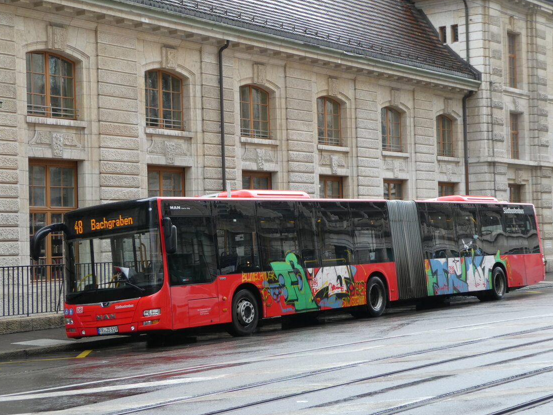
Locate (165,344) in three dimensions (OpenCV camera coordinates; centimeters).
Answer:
(-227, 279, 1778)

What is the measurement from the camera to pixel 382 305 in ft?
73.0

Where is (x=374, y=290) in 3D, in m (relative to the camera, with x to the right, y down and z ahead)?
(2.51, 2.12, 22.15)

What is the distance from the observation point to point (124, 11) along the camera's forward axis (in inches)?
919

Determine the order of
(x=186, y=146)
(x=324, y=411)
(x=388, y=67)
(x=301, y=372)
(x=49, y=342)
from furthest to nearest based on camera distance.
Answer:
1. (x=388, y=67)
2. (x=186, y=146)
3. (x=49, y=342)
4. (x=301, y=372)
5. (x=324, y=411)

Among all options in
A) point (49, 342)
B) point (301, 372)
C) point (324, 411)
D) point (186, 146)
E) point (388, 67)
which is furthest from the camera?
point (388, 67)

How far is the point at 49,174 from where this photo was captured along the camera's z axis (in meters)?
22.5

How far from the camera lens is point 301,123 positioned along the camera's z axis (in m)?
29.6

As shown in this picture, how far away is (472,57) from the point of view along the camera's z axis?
37.8 metres

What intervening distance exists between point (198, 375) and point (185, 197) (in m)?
6.43

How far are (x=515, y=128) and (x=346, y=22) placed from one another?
11.0 metres

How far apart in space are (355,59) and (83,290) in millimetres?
17076

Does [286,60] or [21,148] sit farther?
[286,60]

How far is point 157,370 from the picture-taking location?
12620 mm

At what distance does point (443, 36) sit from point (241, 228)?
23767mm

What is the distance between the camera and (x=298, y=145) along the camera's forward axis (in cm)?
2943

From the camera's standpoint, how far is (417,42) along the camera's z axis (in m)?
36.9

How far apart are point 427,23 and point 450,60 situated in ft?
9.10

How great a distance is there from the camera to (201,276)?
1738 centimetres

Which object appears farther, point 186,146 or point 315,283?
point 186,146

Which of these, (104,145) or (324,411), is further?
(104,145)

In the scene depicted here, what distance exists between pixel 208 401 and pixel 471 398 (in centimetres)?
281

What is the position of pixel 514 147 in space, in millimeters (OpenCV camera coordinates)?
(10977, -2756, 39973)
